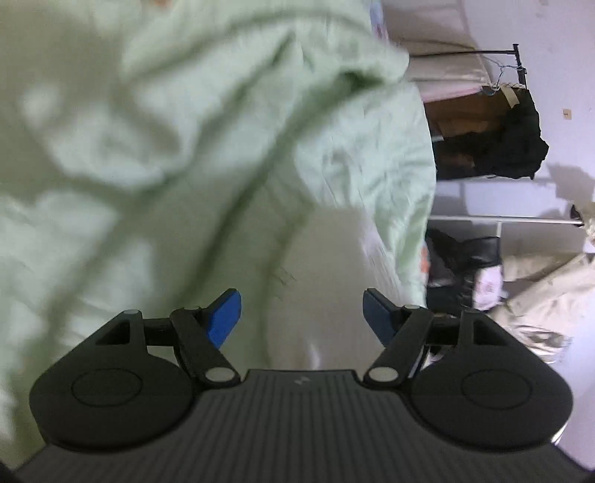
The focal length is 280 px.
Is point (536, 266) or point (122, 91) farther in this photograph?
point (536, 266)

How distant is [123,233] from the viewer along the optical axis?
0.511 ft

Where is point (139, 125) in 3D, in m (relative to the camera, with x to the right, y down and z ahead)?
(-0.112, -0.073, 0.159)

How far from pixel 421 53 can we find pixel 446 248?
1.009m

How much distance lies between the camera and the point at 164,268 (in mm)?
176

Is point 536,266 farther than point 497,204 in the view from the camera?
No

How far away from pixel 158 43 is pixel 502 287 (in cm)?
173.3

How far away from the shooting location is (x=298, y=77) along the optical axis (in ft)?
0.911

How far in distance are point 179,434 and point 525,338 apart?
1935 millimetres

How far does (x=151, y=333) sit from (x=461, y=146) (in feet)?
4.188

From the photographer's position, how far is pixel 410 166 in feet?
1.692

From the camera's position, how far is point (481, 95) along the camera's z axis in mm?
879

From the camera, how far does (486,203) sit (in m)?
1.374

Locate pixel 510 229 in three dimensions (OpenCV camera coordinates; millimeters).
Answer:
(1233, -13, 1293)

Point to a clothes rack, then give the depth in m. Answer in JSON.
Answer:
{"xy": [490, 123], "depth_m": 0.908}

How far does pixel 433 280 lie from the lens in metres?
1.457

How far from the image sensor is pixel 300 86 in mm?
292

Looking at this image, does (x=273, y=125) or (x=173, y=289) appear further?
(x=273, y=125)
